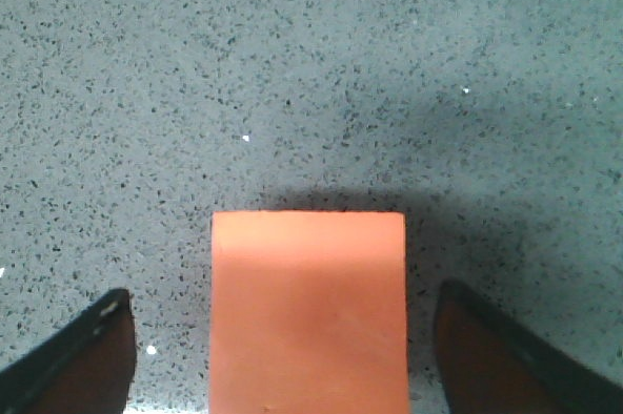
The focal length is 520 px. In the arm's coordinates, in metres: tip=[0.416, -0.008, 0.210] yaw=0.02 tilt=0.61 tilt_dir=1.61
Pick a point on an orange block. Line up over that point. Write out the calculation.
Orange block: at (308, 316)
Where the gripper would land: (297, 322)
Gap right in the image ≈ 0.003 m
Gap up in the image ≈ 0.002 m
Image right, in the arm's axes = (cos(yaw), sin(yaw)) = (cos(0.02), sin(0.02)) = (1.000, 0.020)
Image up, in the arm's axes = (-sin(yaw), cos(yaw)) = (-0.020, 1.000)
Move = gap right × image right + gap up × image up = 0.003 × (1.000, 0.020) + 0.002 × (-0.020, 1.000) = (0.003, 0.002) m
New position = tip + move = (0.416, -0.008) + (0.003, 0.002) = (0.419, -0.006) m
Length of the move = √(0.003² + 0.002²) = 0.004 m
Lined up before the move (within 0.02 m)? 0.004 < 0.02, so yes
